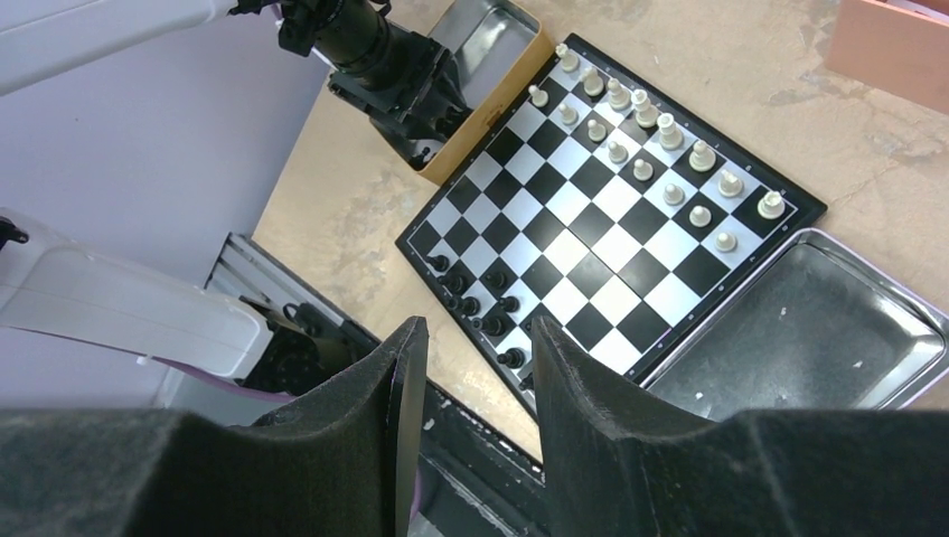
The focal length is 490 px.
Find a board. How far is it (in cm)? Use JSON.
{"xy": [545, 217], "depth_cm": 45.6}
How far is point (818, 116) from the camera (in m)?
0.378
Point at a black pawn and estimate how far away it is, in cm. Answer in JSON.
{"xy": [440, 262], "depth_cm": 49.8}
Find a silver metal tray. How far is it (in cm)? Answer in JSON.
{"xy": [821, 338], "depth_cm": 35.1}
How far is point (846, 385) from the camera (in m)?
0.340
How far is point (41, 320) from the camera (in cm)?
28.4
